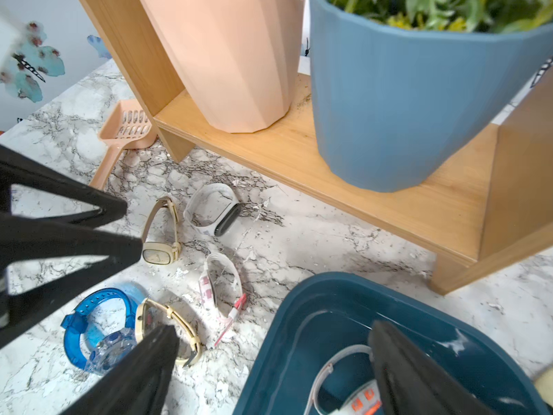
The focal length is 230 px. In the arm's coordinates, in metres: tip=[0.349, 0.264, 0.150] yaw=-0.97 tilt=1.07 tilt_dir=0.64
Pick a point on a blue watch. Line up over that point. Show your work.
Blue watch: pixel (74, 322)
Going straight down, the gripper lands at: (277, 356)
Error right in the picture: about -0.201 m
Error up in the picture: about 0.027 m
Picture right, in the arm's axes = (cos(yaw), sin(yaw)) = (cos(-0.97), sin(-0.97)) = (0.565, -0.825)
Picture up, in the arm's axes = (-sin(yaw), cos(yaw)) = (0.825, 0.565)
Move = error right * picture right + error up * picture up = -0.201 * (0.565, -0.825) + 0.027 * (0.825, 0.565) = (-0.091, 0.181) m
Target = tip + move = (0.349, 0.264) + (-0.091, 0.181) = (0.258, 0.445) m
Distance to move = sqrt((-0.091)^2 + 0.181^2) = 0.203 m
Lined up before the move (within 0.02 m)? 0.203 >= 0.02, so no
